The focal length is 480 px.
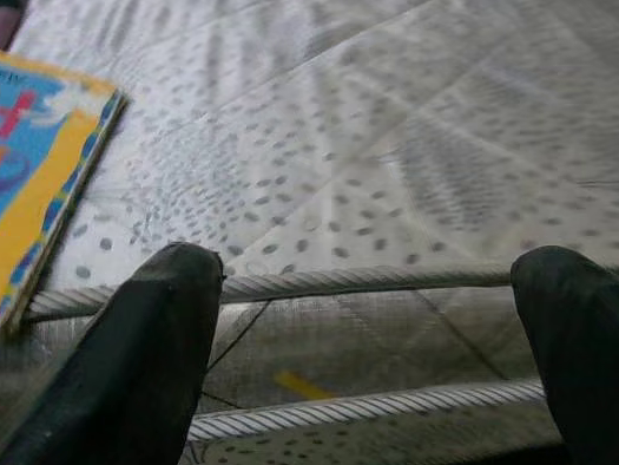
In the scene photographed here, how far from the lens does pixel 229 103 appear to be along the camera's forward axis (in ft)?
1.063

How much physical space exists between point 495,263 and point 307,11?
0.989 ft

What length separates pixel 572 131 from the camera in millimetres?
339

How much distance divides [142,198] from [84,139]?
0.054m

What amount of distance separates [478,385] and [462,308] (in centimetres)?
4.9

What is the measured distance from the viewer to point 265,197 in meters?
0.266

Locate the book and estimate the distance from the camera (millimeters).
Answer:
[1,178], 241 millimeters

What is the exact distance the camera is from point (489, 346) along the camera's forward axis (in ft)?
0.803

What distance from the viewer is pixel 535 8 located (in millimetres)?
495

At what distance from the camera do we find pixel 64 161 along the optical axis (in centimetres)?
26.2

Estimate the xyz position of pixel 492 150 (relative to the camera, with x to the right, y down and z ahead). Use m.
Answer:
(0.122, -0.055, 0.314)

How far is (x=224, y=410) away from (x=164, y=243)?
8.6 cm

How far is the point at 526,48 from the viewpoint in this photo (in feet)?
1.393

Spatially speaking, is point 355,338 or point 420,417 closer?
point 355,338

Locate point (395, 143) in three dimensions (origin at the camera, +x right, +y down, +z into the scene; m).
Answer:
(0.056, -0.058, 0.309)

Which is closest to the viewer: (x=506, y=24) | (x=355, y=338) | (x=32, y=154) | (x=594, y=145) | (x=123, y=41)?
(x=355, y=338)

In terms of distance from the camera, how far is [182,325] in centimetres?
7.7

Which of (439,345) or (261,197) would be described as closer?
(439,345)
